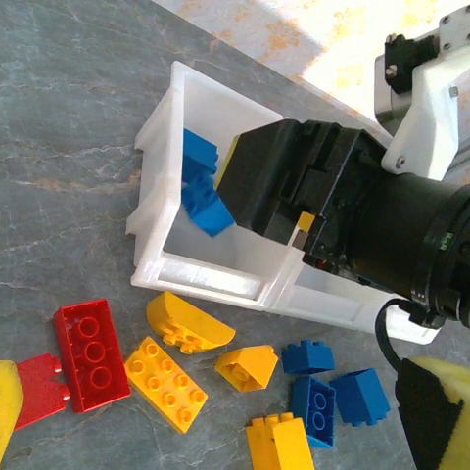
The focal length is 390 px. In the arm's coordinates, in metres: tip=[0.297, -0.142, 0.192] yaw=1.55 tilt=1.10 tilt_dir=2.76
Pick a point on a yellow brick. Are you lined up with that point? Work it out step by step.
Yellow brick: at (164, 386)
Going straight down, the gripper lands at: (33, 427)
Error right in the picture ≈ 0.079 m
Error up in the picture ≈ 0.029 m
Picture right, in the arm's axes = (cos(yaw), sin(yaw)) = (cos(1.55), sin(1.55)) = (0.021, 1.000)
Picture up, in the arm's axes = (-sin(yaw), cos(yaw)) = (-1.000, 0.021)
Move = error right × picture right + error up × picture up = 0.079 × (0.021, 1.000) + 0.029 × (-1.000, 0.021) = (-0.027, 0.080) m
New position = tip + move = (0.297, -0.142) + (-0.027, 0.080) = (0.270, -0.062) m
Distance to move = √((-0.027)² + 0.080²) = 0.084 m
Lined up (within 0.02 m)? 0.084 ≥ 0.02, so no
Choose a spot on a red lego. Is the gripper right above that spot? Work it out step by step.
Red lego: at (95, 374)
Going straight down, the gripper lands at: (33, 427)
Error right in the picture ≈ 0.027 m
Error up in the picture ≈ 0.030 m
Picture right, in the arm's axes = (cos(yaw), sin(yaw)) = (cos(1.55), sin(1.55)) = (0.021, 1.000)
Picture up, in the arm's axes = (-sin(yaw), cos(yaw)) = (-1.000, 0.021)
Move = error right × picture right + error up × picture up = 0.027 × (0.021, 1.000) + 0.030 × (-1.000, 0.021) = (-0.029, 0.028) m
New position = tip + move = (0.297, -0.142) + (-0.029, 0.028) = (0.268, -0.114) m
Distance to move = √((-0.029)² + 0.028²) = 0.040 m
Lined up (within 0.02 m)? 0.040 ≥ 0.02, so no
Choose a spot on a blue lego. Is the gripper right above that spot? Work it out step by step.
Blue lego: at (360, 397)
Going straight down, the gripper lands at: (33, 427)
Error right in the picture ≈ 0.263 m
Error up in the picture ≈ 0.031 m
Picture right, in the arm's axes = (cos(yaw), sin(yaw)) = (cos(1.55), sin(1.55)) = (0.021, 1.000)
Picture up, in the arm's axes = (-sin(yaw), cos(yaw)) = (-1.000, 0.021)
Move = error right × picture right + error up × picture up = 0.263 × (0.021, 1.000) + 0.031 × (-1.000, 0.021) = (-0.025, 0.264) m
New position = tip + move = (0.297, -0.142) + (-0.025, 0.264) = (0.272, 0.122) m
Distance to move = √((-0.025)² + 0.264²) = 0.265 m
Lined up (within 0.02 m)? 0.265 ≥ 0.02, so no
